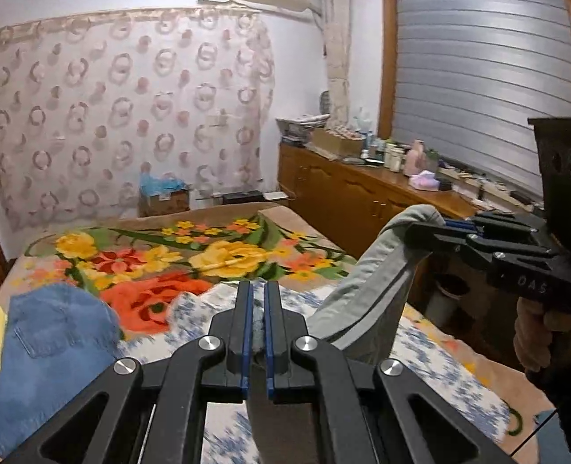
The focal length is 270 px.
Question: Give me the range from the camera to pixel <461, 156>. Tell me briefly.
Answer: Approximately 1.43 m.

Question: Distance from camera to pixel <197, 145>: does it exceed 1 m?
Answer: yes

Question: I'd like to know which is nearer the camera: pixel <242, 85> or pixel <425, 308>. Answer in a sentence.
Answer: Pixel <425, 308> is nearer.

